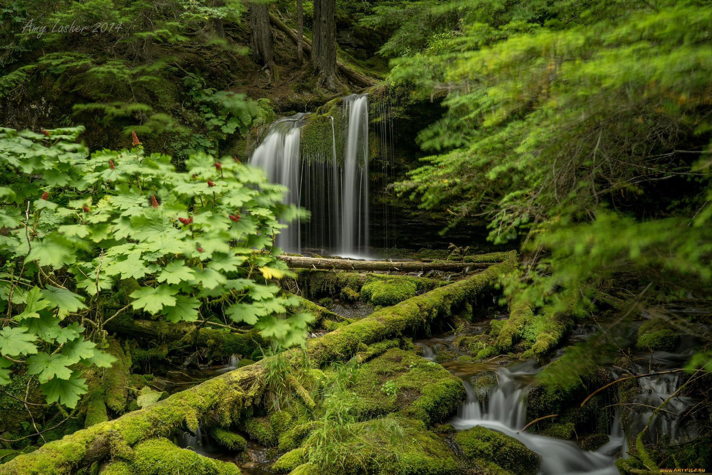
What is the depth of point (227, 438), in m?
3.26
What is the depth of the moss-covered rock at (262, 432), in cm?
337.7
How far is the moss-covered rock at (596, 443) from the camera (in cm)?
352.7
